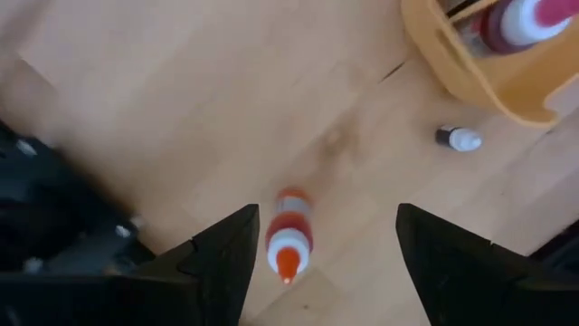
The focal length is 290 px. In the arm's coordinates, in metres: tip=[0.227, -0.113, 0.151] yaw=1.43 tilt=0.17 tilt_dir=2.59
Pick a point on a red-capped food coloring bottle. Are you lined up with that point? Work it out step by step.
Red-capped food coloring bottle: pixel (503, 30)
Where the gripper would land: (291, 152)
Offset right in the picture ≈ 0.118 m
Offset up in the picture ≈ 0.085 m
Picture right, in the arm's axes = (cos(yaw), sin(yaw)) = (cos(1.43), sin(1.43)) = (0.140, 0.990)
Picture up, in the arm's axes = (-sin(yaw), cos(yaw)) = (-0.990, 0.140)
Move = offset right * picture right + offset up * picture up = 0.118 * (0.140, 0.990) + 0.085 * (-0.990, 0.140) = (-0.068, 0.129) m
New position = tip + move = (0.227, -0.113) + (-0.068, 0.129) = (0.159, 0.016) m
Length of the move = sqrt((-0.068)^2 + 0.129^2) = 0.146 m
Lined up (within 0.02 m)? 0.146 >= 0.02, so no
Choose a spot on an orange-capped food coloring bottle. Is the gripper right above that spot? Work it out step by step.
Orange-capped food coloring bottle: pixel (288, 234)
Where the gripper would land: (291, 152)
Offset right in the picture ≈ -0.008 m
Offset up in the picture ≈ -0.042 m
Picture right, in the arm's axes = (cos(yaw), sin(yaw)) = (cos(1.43), sin(1.43)) = (0.140, 0.990)
Picture up, in the arm's axes = (-sin(yaw), cos(yaw)) = (-0.990, 0.140)
Move = offset right * picture right + offset up * picture up = -0.008 * (0.140, 0.990) + (-0.042) * (-0.990, 0.140) = (0.040, -0.014) m
New position = tip + move = (0.227, -0.113) + (0.040, -0.014) = (0.267, -0.127) m
Length of the move = sqrt(0.040^2 + (-0.014)^2) = 0.042 m
Lined up (within 0.02 m)? 0.042 >= 0.02, so no
